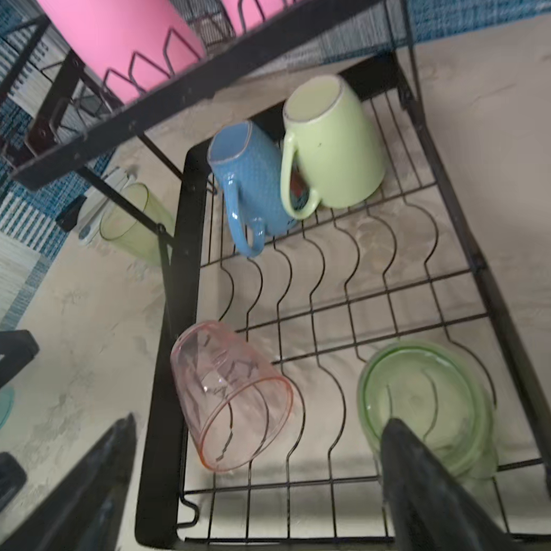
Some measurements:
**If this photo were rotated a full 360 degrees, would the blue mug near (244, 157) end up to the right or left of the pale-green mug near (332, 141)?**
left

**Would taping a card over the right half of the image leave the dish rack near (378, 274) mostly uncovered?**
no

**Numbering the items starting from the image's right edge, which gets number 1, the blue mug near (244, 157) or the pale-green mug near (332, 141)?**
the pale-green mug

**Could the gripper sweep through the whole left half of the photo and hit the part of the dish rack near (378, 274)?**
no

